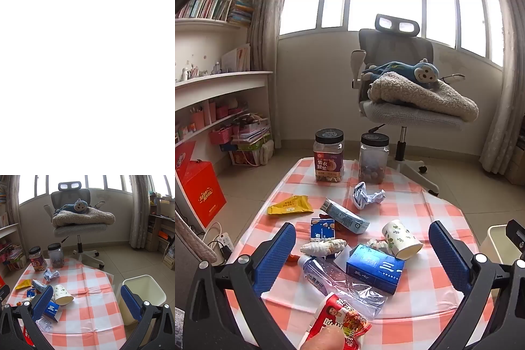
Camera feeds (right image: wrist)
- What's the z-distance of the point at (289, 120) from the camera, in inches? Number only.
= 55.0
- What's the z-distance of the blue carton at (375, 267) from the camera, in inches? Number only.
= 10.8
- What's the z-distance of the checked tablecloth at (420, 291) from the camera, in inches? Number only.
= 10.0
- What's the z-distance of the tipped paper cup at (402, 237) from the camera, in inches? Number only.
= 12.3
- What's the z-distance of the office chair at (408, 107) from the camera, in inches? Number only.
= 23.5
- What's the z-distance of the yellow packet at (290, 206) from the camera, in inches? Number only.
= 18.3
